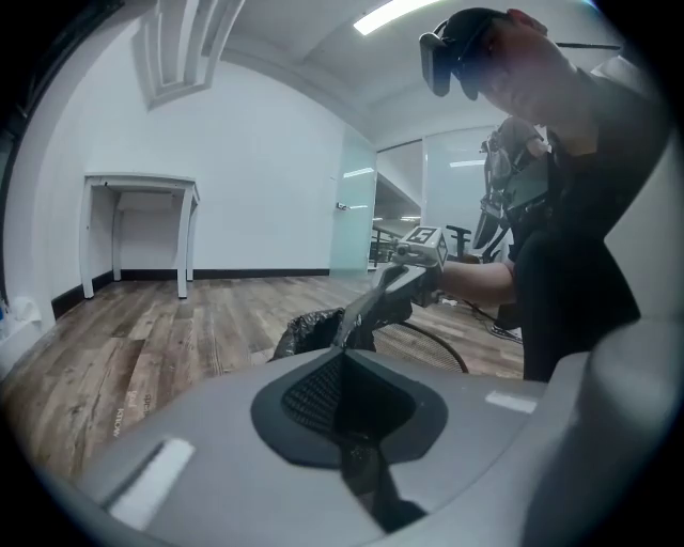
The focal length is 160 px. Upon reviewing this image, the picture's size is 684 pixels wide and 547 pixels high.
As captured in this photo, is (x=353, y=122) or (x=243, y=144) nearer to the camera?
(x=243, y=144)

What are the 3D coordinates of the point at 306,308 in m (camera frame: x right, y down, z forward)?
(-0.222, 0.240, 1.021)

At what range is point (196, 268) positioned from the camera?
1260 mm

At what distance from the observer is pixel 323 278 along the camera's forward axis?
6.942 feet

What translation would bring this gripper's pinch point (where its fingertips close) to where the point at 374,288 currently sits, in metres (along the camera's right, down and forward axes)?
(0.049, -0.024, 0.156)

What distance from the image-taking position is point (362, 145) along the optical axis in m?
2.362

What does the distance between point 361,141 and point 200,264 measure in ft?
9.766

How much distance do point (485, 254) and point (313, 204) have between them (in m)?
2.059

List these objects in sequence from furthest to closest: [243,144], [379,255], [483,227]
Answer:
[379,255]
[243,144]
[483,227]

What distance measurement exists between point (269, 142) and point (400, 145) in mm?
2079

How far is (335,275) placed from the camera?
2.448m

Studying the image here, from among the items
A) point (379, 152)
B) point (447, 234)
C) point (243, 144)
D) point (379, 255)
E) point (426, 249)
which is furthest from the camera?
point (379, 255)

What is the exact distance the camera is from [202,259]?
128.9cm

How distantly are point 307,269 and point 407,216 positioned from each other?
2.180 meters

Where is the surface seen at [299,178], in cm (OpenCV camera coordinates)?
(-50.1, -114.7, 180.6)

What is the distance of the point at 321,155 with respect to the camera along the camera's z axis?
75.52 inches

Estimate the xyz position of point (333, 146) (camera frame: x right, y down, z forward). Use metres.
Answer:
(-0.093, -1.829, 2.020)

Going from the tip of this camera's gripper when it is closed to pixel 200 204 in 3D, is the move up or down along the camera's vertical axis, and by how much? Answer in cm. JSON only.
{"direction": "up", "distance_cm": 68.9}

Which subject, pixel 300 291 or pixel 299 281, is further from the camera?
pixel 299 281

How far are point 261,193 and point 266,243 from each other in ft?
1.801

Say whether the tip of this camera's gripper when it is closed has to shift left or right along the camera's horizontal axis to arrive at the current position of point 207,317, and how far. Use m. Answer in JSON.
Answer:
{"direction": "left", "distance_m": 0.686}

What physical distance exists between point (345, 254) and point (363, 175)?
140.3 centimetres

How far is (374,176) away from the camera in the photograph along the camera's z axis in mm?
2668

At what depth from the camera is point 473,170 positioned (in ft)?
5.094

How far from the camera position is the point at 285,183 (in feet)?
5.597

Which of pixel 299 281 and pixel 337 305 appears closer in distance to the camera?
pixel 337 305

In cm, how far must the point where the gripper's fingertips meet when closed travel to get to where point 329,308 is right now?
99.0
